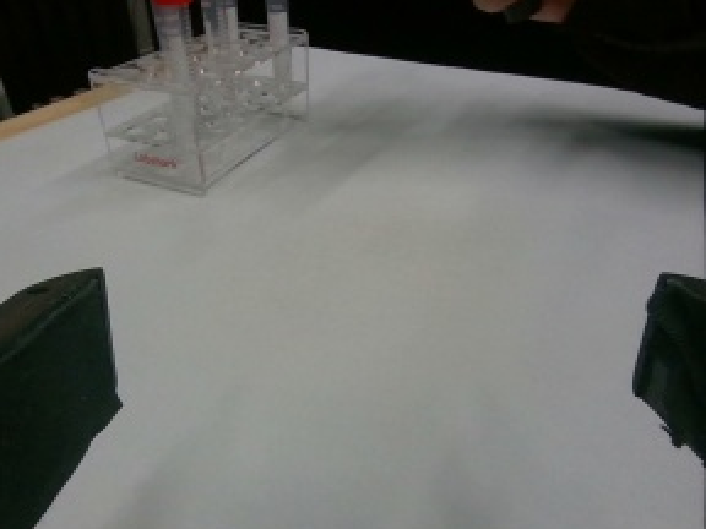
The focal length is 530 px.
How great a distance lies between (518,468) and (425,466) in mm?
33

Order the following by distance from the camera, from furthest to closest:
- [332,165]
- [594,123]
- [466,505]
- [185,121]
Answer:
[594,123] > [332,165] > [185,121] > [466,505]

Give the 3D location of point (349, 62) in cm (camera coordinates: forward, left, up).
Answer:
(61.6, 0.5, 23.3)

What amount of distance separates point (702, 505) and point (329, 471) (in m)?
0.124

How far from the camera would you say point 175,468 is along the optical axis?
188 millimetres

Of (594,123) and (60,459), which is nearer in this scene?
(60,459)

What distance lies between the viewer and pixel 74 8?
2159mm

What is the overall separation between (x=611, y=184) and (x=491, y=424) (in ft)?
0.769

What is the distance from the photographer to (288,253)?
0.985ft

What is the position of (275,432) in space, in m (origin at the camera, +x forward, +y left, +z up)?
(0.202, 0.030, -0.064)

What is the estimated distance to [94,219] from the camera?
1.073ft

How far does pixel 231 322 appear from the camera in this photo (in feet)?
0.830

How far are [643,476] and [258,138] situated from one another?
334 mm

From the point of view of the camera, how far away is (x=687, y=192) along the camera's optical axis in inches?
14.26

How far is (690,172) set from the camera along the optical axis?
0.384m

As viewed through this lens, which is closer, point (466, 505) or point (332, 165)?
point (466, 505)

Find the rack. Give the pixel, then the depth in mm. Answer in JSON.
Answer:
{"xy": [204, 123], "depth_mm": 349}

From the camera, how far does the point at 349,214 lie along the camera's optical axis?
337mm
